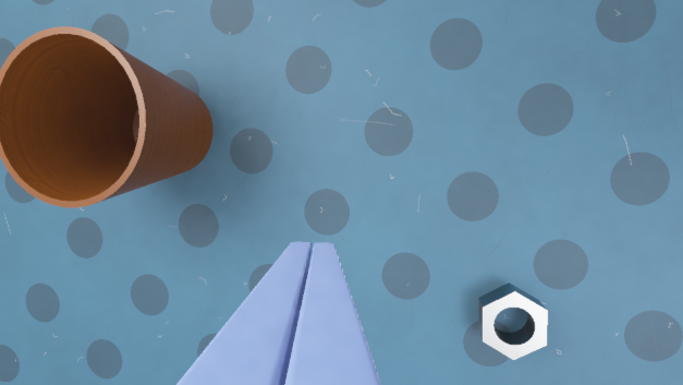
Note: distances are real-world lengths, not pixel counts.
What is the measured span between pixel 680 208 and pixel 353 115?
0.586 feet

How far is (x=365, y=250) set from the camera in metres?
0.258

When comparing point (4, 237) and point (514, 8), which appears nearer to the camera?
point (514, 8)

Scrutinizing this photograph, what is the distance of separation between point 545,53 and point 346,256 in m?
0.156

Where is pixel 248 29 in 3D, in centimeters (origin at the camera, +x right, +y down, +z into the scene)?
(-5.5, -9.7, 26.0)

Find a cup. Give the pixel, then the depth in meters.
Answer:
[92,119], 0.247 meters

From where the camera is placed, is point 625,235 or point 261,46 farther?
point 261,46

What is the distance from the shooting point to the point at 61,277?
299mm

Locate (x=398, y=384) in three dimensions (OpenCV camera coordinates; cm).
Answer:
(3.4, 11.5, 26.1)

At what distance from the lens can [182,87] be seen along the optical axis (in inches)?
9.61

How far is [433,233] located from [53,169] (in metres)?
0.202

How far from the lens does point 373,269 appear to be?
0.846ft

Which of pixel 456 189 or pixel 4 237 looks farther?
pixel 4 237

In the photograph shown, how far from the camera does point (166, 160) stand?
0.712ft

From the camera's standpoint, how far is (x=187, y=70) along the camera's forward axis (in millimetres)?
269

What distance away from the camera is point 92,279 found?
0.968 feet

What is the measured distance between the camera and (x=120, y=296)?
292 mm

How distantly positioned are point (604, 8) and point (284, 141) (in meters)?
0.185

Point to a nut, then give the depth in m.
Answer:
[521, 337], 0.236 m
